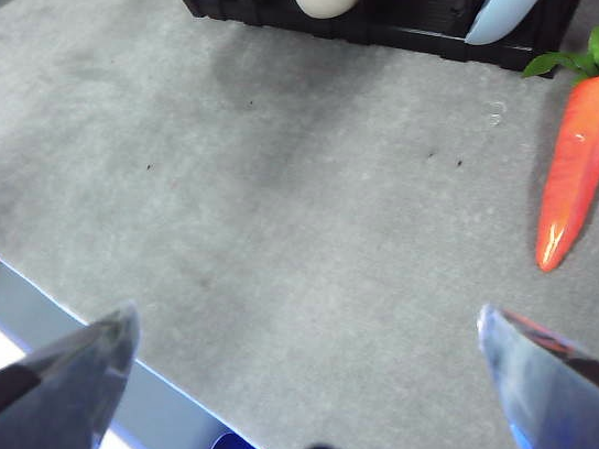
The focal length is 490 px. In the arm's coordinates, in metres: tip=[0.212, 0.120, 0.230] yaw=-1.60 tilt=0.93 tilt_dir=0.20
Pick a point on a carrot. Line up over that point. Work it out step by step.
Carrot: pixel (578, 170)
Where the gripper would land: (408, 431)
Gap right in the picture ≈ 0.128 m
Gap up in the picture ≈ 0.151 m
Picture right, in the arm's axes = (cos(yaw), sin(yaw)) = (cos(-1.60), sin(-1.60)) = (-0.029, -1.000)
Picture up, in the arm's axes = (-sin(yaw), cos(yaw)) = (1.000, -0.029)
Move = gap right * picture right + gap up * picture up = 0.128 * (-0.029, -1.000) + 0.151 * (1.000, -0.029) = (0.147, -0.132) m
Goal = tip + move = (0.212, 0.120) + (0.147, -0.132) = (0.359, -0.012) m
Length of the move = sqrt(0.147^2 + (-0.132)^2) = 0.198 m
Lined up before moving (within 0.02 m)? 0.198 >= 0.02, so no
